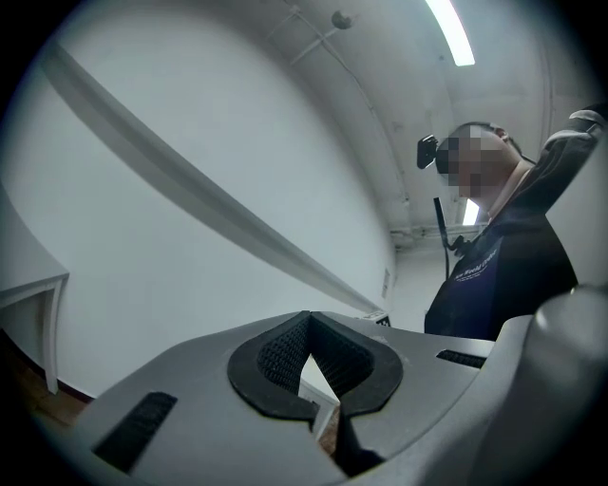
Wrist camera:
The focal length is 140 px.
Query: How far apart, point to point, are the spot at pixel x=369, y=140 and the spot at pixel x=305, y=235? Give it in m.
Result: around 1.72 metres
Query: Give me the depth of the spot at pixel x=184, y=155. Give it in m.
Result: around 0.51 metres
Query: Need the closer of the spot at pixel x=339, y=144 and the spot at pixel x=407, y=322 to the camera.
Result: the spot at pixel x=339, y=144
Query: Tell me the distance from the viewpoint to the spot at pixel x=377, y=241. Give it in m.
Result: around 2.37 metres
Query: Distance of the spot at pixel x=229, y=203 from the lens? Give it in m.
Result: around 0.78 metres
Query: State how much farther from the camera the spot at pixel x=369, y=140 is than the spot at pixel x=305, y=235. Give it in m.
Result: around 0.57 metres
